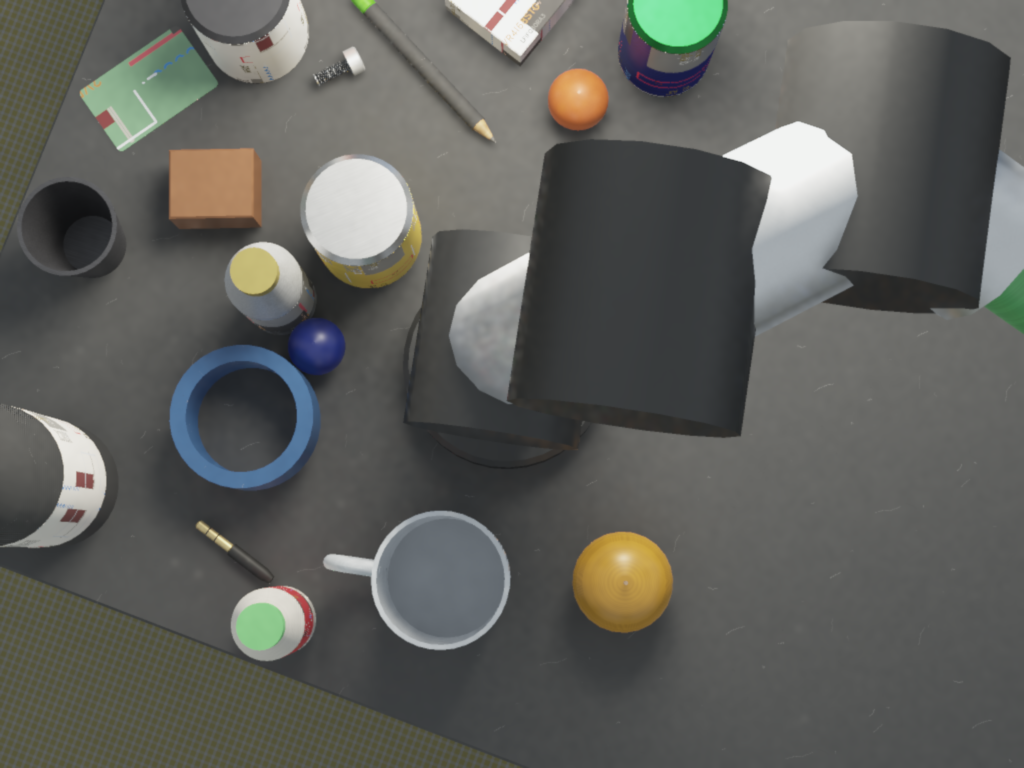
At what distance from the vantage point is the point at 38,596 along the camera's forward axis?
1.900 meters

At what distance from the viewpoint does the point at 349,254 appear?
3.917ft

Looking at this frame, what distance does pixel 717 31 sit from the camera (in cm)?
119.7

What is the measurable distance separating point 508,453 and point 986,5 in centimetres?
47.4

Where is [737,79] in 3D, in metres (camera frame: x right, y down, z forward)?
(0.162, -0.218, 1.316)

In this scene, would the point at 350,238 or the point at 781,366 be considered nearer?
the point at 350,238

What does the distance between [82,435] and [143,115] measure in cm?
24.1

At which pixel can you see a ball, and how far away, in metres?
(316,346), 1.259 metres

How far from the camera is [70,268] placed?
128.5cm

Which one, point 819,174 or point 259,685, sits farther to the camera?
point 259,685

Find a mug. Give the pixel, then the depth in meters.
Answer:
(436, 579), 1.280 meters

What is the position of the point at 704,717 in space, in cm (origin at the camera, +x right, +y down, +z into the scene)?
(13.4, 23.1, 127.4)

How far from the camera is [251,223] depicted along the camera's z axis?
4.230 feet

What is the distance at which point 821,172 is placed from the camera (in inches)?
33.11

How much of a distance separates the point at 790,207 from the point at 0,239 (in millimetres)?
1289

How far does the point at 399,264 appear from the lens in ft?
4.104

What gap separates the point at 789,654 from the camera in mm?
1278

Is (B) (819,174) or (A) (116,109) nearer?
(B) (819,174)

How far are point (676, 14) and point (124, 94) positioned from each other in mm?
404
